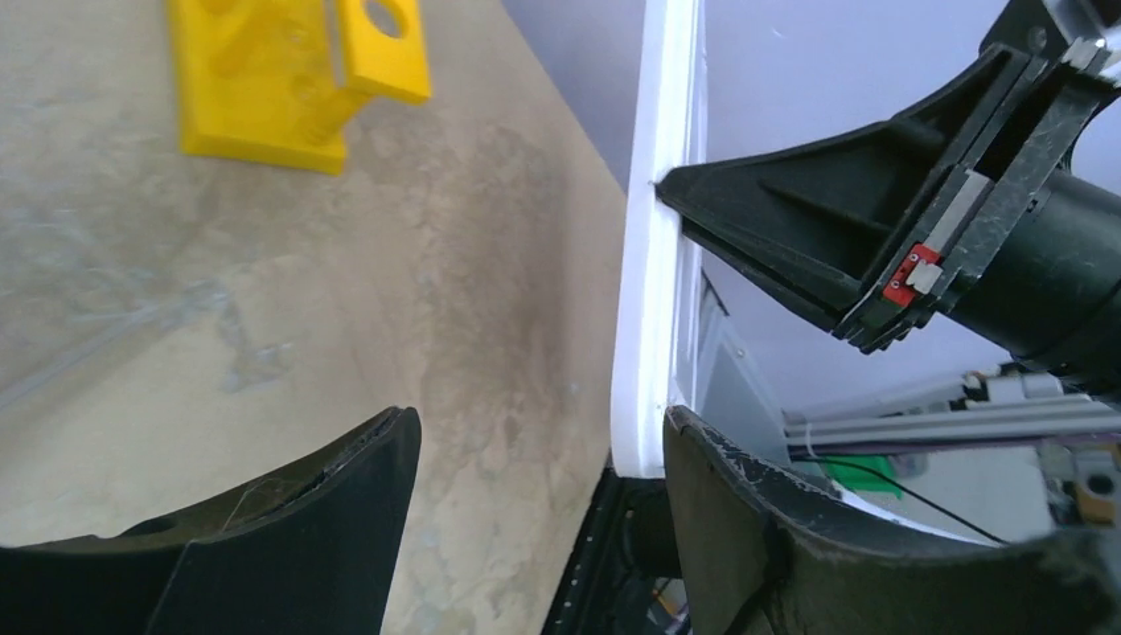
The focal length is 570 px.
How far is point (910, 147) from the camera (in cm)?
18.8
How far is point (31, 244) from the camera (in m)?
0.21
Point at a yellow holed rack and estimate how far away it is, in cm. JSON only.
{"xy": [266, 109], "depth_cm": 27.9}
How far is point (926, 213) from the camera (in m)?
0.17
